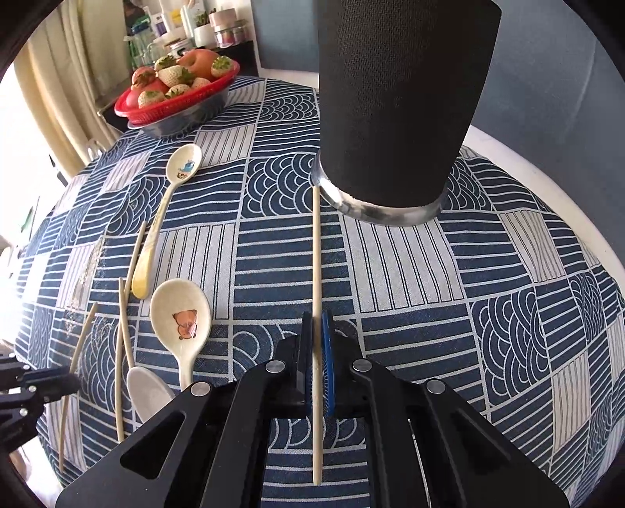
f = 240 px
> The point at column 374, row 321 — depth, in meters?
Approx. 0.130 meters
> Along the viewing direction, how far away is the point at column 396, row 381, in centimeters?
Approx. 6.8 centimeters
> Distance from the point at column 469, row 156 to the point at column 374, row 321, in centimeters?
Approx. 22.0 centimeters
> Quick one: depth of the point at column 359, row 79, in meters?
Approx. 0.093 meters
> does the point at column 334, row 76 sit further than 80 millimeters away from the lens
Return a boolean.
True
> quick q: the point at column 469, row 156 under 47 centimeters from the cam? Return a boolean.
True
